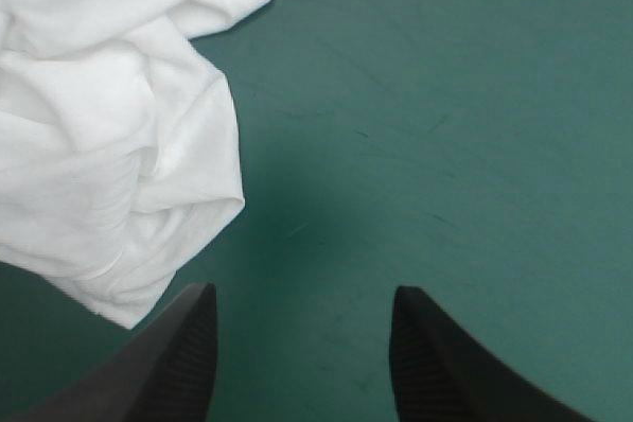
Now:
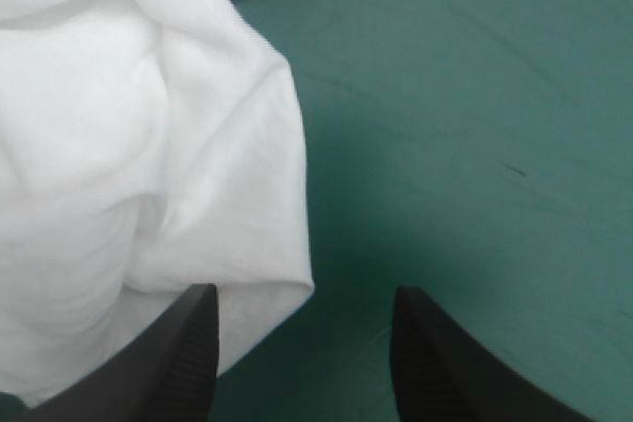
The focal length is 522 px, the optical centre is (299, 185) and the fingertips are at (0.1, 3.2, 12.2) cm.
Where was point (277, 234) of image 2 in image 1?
[223, 174]
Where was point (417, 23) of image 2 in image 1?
[301, 51]
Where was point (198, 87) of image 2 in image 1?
[172, 90]
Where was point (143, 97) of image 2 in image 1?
[139, 96]
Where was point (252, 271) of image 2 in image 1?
[208, 193]
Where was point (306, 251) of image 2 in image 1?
[239, 181]
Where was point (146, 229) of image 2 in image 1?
[144, 175]
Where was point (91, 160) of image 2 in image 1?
[110, 134]
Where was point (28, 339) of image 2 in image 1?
[76, 236]
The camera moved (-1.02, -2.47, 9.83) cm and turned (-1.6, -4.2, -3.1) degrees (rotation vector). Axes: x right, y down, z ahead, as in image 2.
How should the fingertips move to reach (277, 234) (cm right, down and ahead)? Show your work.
Match in image 1: (223, 174)
Lens distortion: small
Without the rotation = (223, 174) rotated by (1.6, 4.2, 3.1) degrees = (263, 157)
Shift in y = 157 - 234 = -77 px
Pixels from centre = 157 - 185 = -28 px
Depth = (focal length * move down - pixels from centre * move ahead) / shift = (522 * (-2.47) - (-28) * 9.83) / (-77) = (-1289.34 - (-275.24)) / (-77) = -1014.1 / (-77) = 13.2 cm
Right of the camera = (x - centre x) * depth / focal length = (277 - 299) * 13.2 / 522 = -0.6 cm
Down from the camera = (y - centre y) * depth / focal length = (234 - 185) * 13.2 / 522 = 1.2 cm
Offset = (right, down, depth) - fingertips = (-0.6, 1.2, 13.2) - (0.1, 3.2, 12.2) = (-0.7, -2.0, 1.0) cm
If I closed now, would that point be between the fingertips? no
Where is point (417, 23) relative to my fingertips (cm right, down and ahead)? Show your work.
Match in image 1: (301, 51)
Lens distortion: small
Without the rotation = (301, 51) rotated by (1.6, 4.2, 3.1) degrees = (347, 36)
Shift in x = 347 - 417 = -70 px
Pixels from centre = 347 - 299 = 48 px
Depth = (focal length * move right - pixels from centre * move ahead) / shift = (522 * (-1.02) - 48 * 9.83) / (-70) = (-532.44 - 471.84) / (-70) = -1004.28 / (-70) = 14.3 cm
Right of the camera = (x - centre x) * depth / focal length = (417 - 299) * 14.3 / 522 = 3.2 cm
Down from the camera = (y - centre y) * depth / focal length = (23 - 185) * 14.3 / 522 = -4.4 cm
Offset = (right, down, depth) - fingertips = (3.2, -4.4, 14.3) - (0.1, 3.2, 12.2) = (3.1, -7.6, 2.1) cm
If I closed now, would that point be between the fingertips? no
